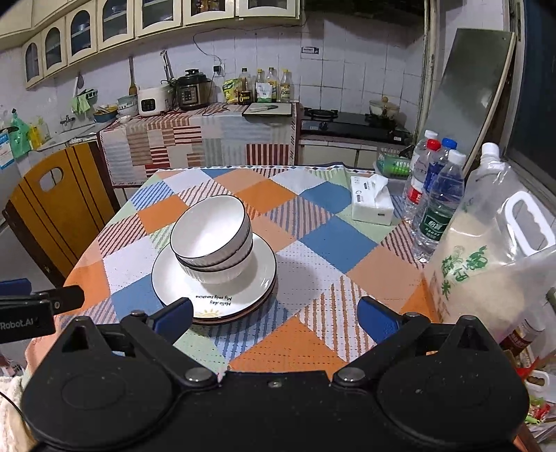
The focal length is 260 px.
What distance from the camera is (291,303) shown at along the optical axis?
413 mm

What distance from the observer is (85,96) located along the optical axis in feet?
4.809

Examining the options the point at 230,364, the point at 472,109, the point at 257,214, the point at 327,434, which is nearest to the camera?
the point at 327,434

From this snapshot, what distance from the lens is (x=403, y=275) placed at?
453 millimetres

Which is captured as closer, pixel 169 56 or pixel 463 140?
pixel 463 140

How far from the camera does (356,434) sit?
0.127ft

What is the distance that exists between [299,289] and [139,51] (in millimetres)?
2070

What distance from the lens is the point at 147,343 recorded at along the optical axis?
0.223 feet

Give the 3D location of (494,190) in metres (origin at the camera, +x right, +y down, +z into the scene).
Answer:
(0.320, -0.075, 0.280)

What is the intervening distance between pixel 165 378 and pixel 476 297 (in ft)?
1.238

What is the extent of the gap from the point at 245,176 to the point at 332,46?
133.3 centimetres

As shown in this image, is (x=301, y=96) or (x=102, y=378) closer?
(x=102, y=378)

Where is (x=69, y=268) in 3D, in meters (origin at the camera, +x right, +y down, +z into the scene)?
(-0.630, 0.084, 0.602)

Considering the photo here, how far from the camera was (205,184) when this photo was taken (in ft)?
2.350

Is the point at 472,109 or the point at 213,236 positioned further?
the point at 472,109

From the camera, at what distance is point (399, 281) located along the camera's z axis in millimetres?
444

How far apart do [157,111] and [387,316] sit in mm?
1843

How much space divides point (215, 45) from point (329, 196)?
5.006 feet

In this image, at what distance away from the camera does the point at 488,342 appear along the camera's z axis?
2.46 inches

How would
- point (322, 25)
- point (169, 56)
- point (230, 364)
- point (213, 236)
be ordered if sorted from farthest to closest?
point (169, 56) → point (322, 25) → point (213, 236) → point (230, 364)

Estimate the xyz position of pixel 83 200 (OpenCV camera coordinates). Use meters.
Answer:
(-0.627, -0.130, 0.667)

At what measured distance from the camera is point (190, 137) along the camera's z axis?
4.663 ft

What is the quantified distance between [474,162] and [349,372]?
102.8cm
